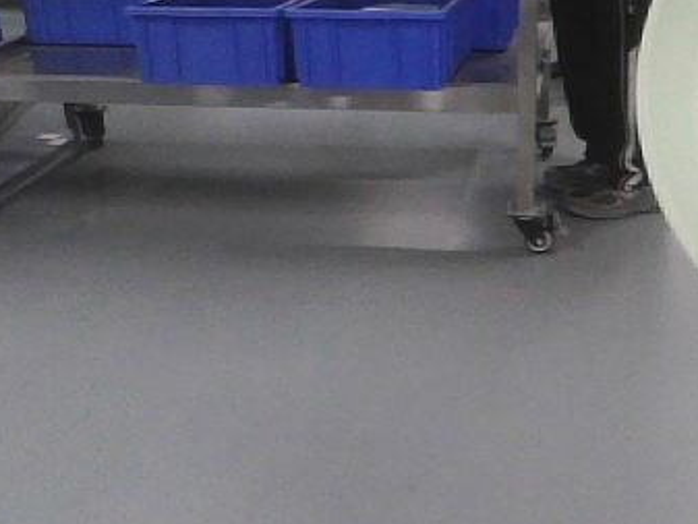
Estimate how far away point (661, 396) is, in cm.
178.0
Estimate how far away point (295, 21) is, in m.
2.213
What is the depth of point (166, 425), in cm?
176.3
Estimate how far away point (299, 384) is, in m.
1.863
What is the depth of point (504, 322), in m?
2.105
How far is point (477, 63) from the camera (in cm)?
250.4
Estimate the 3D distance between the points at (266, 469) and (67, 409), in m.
0.453
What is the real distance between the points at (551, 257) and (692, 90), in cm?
211.5
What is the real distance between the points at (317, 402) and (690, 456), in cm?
65.2
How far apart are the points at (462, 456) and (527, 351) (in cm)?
35.3
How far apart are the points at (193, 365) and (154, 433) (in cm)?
21.4
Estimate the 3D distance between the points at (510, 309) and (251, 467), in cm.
72.3
